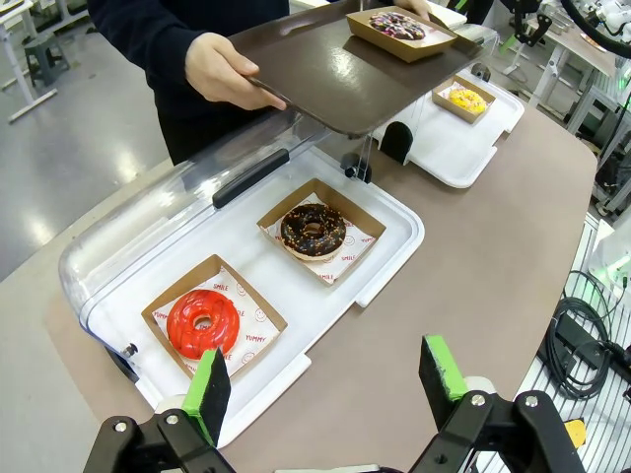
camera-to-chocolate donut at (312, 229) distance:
50 cm.
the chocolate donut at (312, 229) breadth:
9 cm.
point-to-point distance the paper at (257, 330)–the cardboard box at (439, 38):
50 cm.
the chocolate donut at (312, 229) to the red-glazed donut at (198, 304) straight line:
19 cm.
